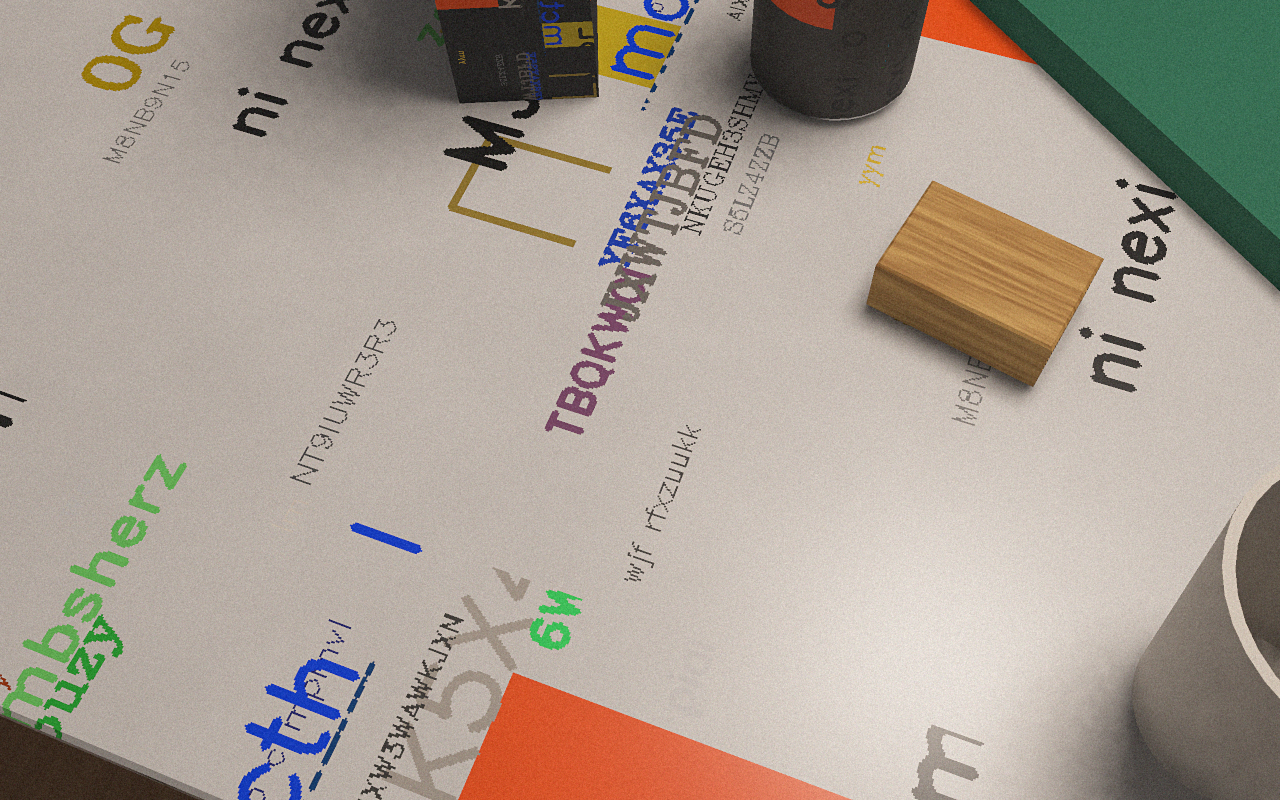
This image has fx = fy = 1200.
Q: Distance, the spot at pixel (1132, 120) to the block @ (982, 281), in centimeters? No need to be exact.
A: 11
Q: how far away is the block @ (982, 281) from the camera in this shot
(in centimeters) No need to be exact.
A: 41
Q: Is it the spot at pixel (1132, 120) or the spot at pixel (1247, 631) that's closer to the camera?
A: spot at pixel (1247, 631)
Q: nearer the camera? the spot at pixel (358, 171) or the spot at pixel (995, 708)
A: spot at pixel (995, 708)
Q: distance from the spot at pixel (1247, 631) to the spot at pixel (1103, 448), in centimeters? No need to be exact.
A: 14
